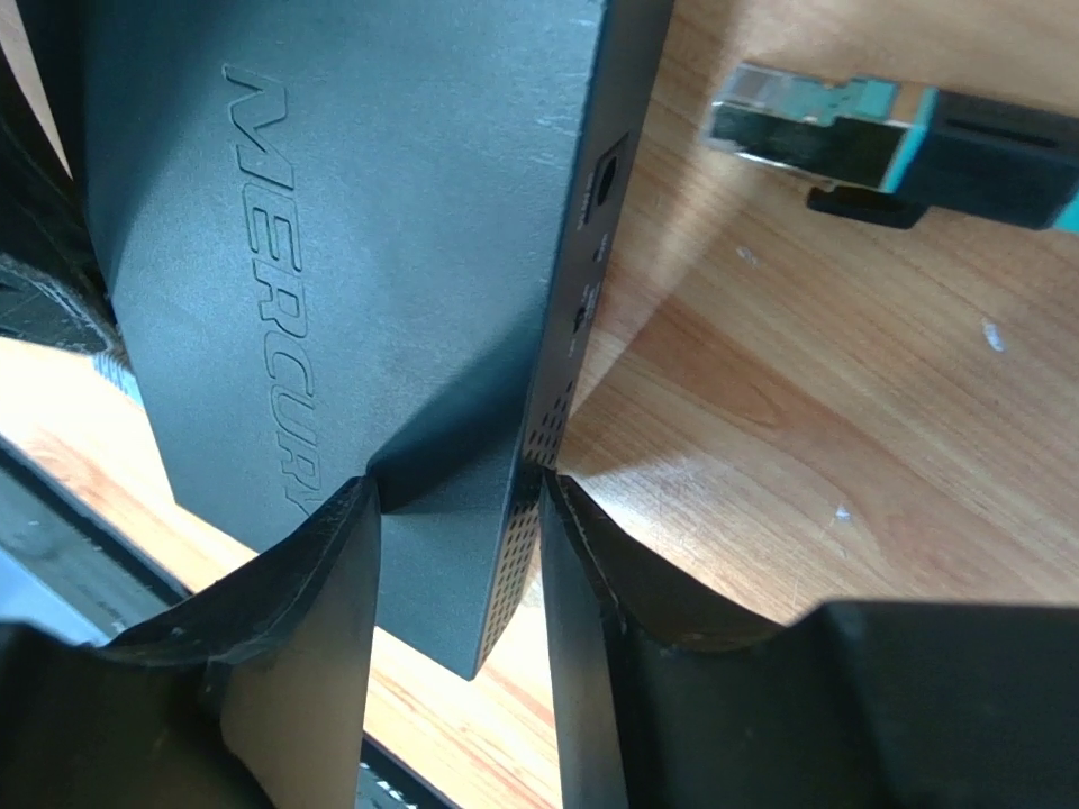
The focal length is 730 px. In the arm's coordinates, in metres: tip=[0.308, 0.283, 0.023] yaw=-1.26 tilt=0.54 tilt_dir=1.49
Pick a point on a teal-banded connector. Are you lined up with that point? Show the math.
Teal-banded connector: pixel (915, 147)
Spot straight below the gripper: (456, 485)
Offset right in the image: about 0.057 m
Offset up in the image: about 0.079 m
Image right, in the arm's axes = (cos(yaw), sin(yaw)) = (cos(-1.26), sin(-1.26)) = (0.306, -0.952)
Image up, in the arm's axes = (-sin(yaw), cos(yaw)) = (0.952, 0.306)
Move = offset right * image right + offset up * image up = 0.057 * (0.306, -0.952) + 0.079 * (0.952, 0.306) = (0.093, -0.030) m
New position = tip + move = (0.308, 0.283) + (0.093, -0.030) = (0.401, 0.253) m
Length of the move = sqrt(0.093^2 + (-0.030)^2) = 0.098 m
Lined up (within 0.02 m)? 0.098 >= 0.02, so no
